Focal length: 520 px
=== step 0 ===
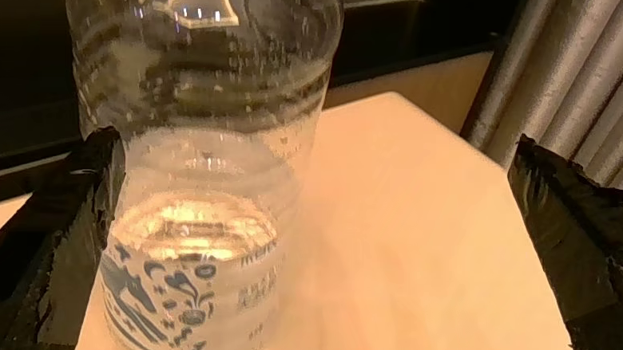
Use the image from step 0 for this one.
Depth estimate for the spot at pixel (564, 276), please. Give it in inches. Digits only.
4.0
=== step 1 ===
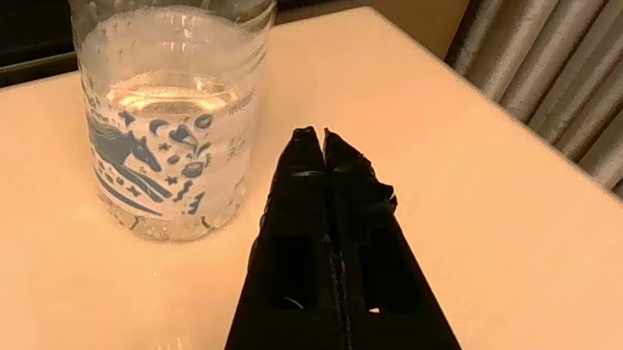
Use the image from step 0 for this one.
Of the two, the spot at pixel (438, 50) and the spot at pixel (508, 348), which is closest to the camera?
spot at pixel (508, 348)
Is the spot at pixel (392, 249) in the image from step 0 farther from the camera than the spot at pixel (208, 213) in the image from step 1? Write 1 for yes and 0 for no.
1
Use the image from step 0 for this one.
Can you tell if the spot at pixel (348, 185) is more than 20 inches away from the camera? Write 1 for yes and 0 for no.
0
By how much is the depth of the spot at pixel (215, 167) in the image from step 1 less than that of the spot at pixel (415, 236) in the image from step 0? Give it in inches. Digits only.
3.6
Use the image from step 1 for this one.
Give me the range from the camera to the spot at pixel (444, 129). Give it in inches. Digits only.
12.3
